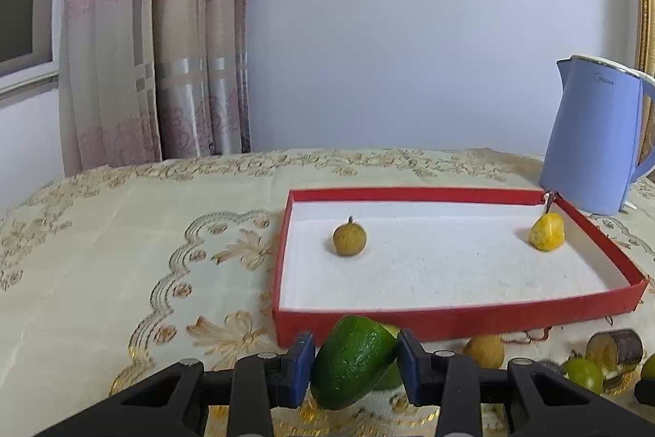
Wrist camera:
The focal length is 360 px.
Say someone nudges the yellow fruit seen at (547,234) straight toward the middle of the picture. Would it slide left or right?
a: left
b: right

a: left

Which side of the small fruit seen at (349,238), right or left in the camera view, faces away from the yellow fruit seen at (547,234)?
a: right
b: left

b: left

